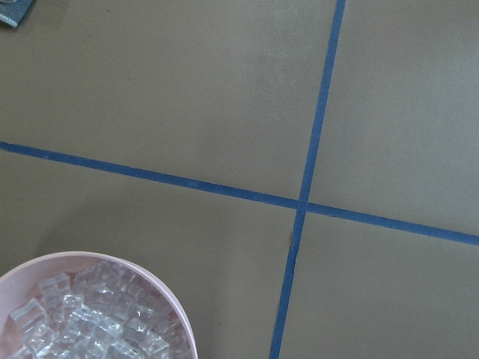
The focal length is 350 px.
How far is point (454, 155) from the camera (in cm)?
37.9
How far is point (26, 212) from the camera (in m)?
0.384
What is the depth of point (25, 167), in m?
0.389
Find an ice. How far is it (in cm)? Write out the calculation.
Pixel: (31, 314)
Endpoints: (22, 306), (35, 325)
Size in pixels = √((35 - 22)² + (325 - 306)²) = 23 px
Physical size ≈ 2.2 cm
Depth = focal length × physical size / size in pixels = 350 × 2.2 / 23 = 33.5 cm
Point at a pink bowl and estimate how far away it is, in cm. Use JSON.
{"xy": [19, 287], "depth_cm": 30.7}
